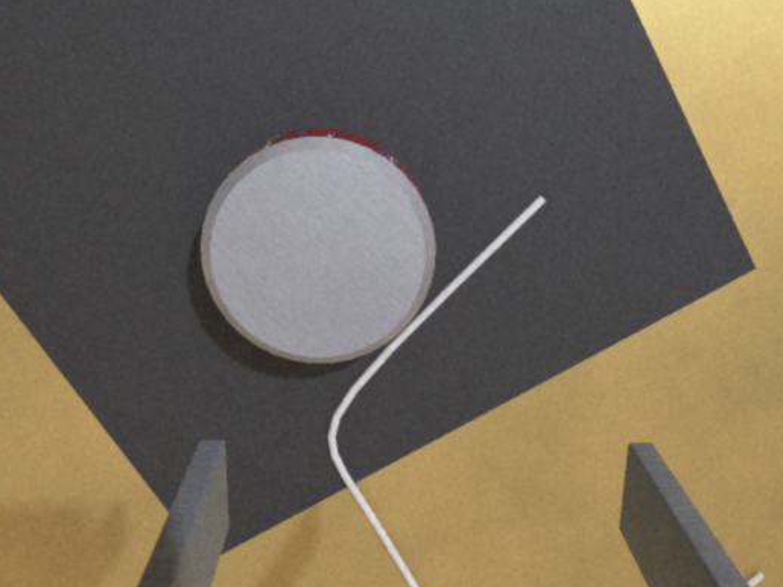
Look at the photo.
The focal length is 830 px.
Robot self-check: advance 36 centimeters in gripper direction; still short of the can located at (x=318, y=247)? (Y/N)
N.
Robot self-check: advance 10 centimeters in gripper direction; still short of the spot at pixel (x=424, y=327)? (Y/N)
Y.
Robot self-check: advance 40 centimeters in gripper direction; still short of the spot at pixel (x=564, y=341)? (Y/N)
N.
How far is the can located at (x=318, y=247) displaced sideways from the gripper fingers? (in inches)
Left: 1.2 inches.
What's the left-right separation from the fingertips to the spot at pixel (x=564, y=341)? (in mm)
Right: 70 millimeters.
